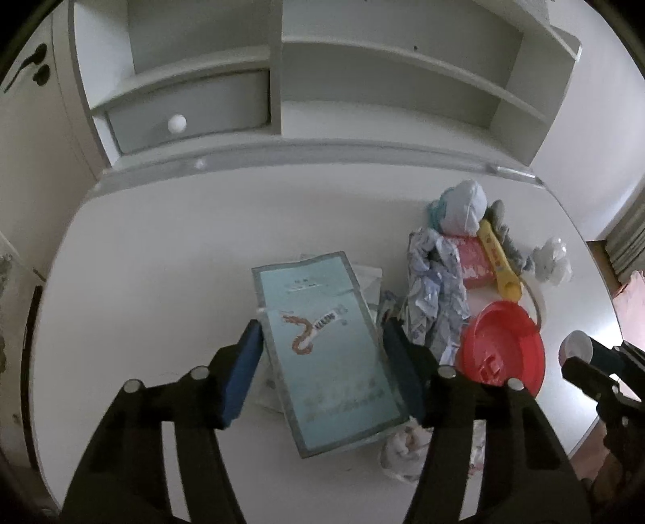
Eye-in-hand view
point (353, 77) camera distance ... 342 mm
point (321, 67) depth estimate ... 321 mm
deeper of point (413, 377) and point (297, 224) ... point (297, 224)
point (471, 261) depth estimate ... 175 mm
